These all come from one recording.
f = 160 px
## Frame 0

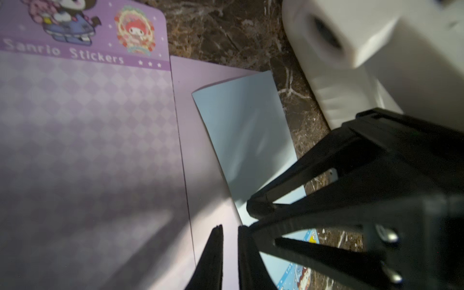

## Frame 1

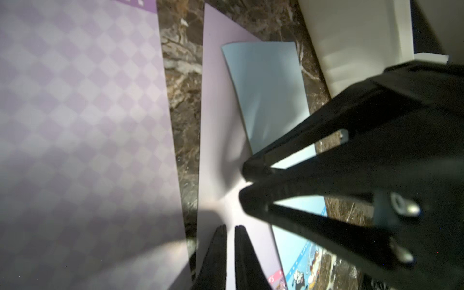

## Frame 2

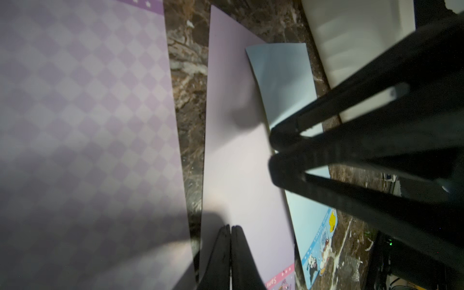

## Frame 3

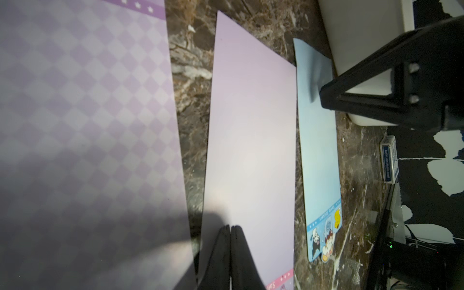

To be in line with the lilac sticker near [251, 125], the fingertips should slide 1.6 cm to the right.
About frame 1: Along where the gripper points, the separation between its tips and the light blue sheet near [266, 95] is 6.8 cm.
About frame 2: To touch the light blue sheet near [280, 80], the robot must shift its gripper 4.5 cm to the right, 6.8 cm up and 8.4 cm forward.
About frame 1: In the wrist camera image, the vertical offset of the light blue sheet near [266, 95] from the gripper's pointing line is 5.9 cm up.
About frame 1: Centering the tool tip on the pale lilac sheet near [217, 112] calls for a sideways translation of 0.6 cm to the left.
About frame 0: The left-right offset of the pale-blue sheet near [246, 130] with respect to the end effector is 1.6 cm to the right.
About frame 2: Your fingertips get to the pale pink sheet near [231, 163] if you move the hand 0.2 cm to the right, 3.0 cm up and 2.3 cm forward.
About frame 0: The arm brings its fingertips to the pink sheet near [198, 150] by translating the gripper 2.1 cm to the left, 3.0 cm up and 3.8 cm forward.
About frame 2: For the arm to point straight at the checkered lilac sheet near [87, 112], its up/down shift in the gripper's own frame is 6.9 cm up.
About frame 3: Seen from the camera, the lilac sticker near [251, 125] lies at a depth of 11.5 cm.
